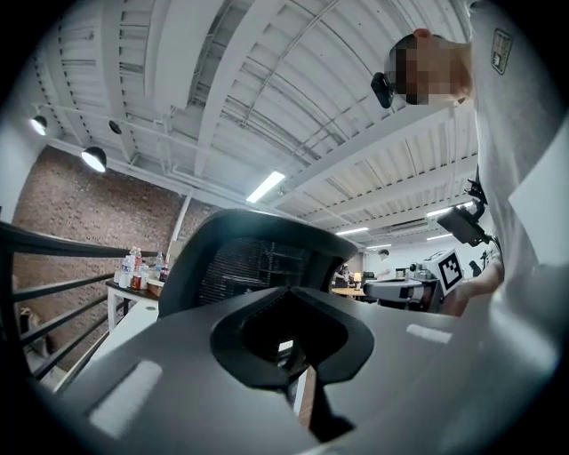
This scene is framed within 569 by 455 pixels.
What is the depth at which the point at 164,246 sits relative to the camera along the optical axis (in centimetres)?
233.7

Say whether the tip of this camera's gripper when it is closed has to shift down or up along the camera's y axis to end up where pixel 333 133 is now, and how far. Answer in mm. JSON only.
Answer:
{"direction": "up", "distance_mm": 1420}

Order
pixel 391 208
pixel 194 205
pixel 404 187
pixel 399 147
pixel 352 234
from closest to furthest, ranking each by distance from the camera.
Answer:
1. pixel 399 147
2. pixel 404 187
3. pixel 194 205
4. pixel 391 208
5. pixel 352 234

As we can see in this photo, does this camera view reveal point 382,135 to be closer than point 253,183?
Yes

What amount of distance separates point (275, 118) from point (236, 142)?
84.3 cm

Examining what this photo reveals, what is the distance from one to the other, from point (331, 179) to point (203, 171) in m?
2.95

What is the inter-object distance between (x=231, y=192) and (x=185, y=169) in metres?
1.35

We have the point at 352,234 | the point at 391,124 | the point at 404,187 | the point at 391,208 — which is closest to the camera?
the point at 391,124

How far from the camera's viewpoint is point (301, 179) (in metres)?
2.53

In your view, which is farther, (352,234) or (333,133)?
(352,234)

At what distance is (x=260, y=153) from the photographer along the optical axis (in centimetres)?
225.6

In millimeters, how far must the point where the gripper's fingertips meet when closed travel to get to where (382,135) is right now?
2092

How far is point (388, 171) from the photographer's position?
216.3cm

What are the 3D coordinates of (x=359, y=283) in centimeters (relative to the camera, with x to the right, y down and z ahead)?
(170.0, 135.6, 271.8)

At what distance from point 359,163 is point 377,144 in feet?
2.58

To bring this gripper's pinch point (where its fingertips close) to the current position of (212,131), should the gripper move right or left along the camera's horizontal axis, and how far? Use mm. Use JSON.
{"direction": "left", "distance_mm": 1174}

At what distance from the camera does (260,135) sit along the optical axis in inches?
74.27

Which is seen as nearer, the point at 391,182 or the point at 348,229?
the point at 391,182

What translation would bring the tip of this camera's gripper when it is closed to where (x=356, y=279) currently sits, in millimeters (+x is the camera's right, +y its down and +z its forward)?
(1588, 1167, 2574)

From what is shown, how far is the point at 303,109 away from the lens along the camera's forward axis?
1434mm

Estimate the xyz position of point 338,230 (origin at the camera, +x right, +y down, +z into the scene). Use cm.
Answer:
(198.7, 20.6, 487.2)

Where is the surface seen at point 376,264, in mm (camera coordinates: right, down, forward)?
(3172, 1374, 4075)

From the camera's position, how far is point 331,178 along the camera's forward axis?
2.69 metres

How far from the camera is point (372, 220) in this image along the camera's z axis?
4.19 metres

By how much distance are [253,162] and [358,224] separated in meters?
4.11

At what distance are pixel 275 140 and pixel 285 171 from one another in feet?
2.53

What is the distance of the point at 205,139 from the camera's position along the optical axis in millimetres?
1773
